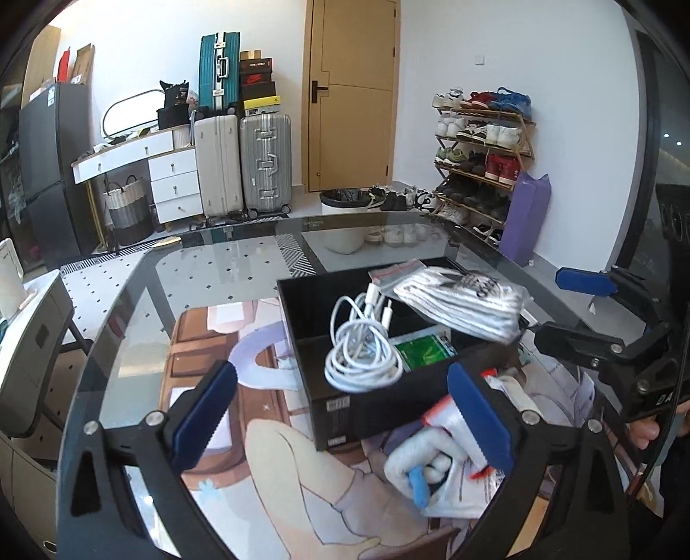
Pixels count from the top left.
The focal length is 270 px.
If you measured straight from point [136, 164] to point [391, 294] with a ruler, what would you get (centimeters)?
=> 226 cm.
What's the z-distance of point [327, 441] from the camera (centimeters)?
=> 16 cm.
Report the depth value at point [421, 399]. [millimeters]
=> 164 mm.
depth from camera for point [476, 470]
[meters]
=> 0.12 m.
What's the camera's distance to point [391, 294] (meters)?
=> 0.19 m.
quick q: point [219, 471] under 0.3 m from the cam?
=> Yep.
